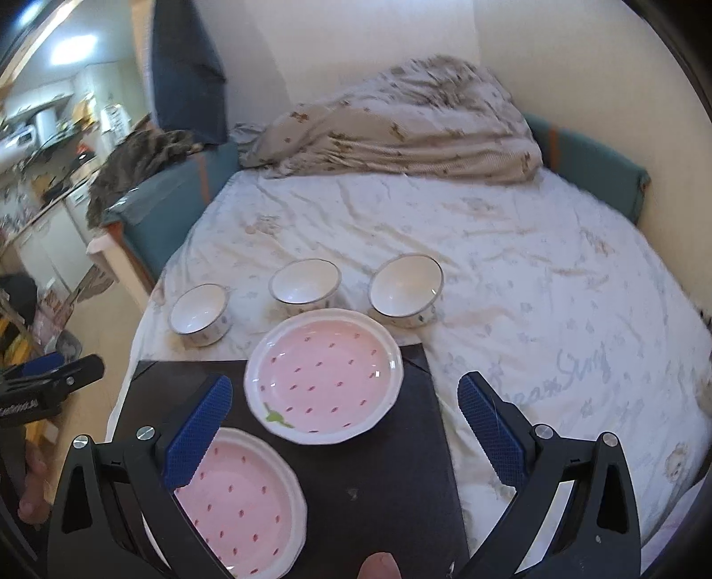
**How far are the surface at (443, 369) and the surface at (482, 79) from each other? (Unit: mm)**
1452 mm.

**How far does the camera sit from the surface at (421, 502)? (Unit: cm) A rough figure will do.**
22 cm.

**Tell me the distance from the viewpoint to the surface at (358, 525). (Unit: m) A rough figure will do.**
0.21 m.

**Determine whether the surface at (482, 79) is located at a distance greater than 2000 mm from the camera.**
No.

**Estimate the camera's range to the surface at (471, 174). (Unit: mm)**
764 mm.

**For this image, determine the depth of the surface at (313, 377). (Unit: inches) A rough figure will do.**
14 in.

